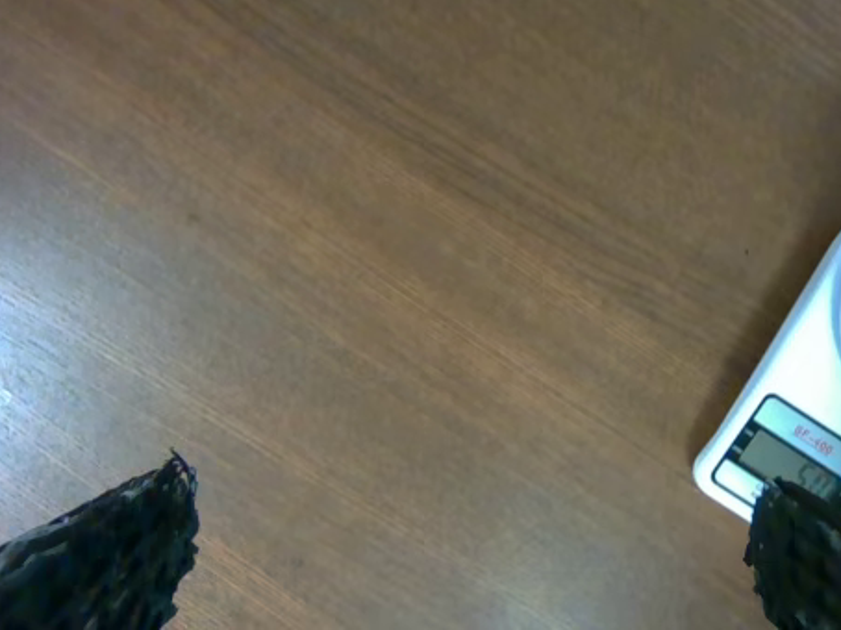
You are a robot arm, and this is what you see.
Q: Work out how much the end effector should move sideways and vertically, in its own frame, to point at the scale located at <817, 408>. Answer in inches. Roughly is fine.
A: right: 7 in, then down: 4 in
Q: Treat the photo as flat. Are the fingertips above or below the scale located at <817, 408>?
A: below
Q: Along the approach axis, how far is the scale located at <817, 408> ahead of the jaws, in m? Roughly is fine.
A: about 0.18 m
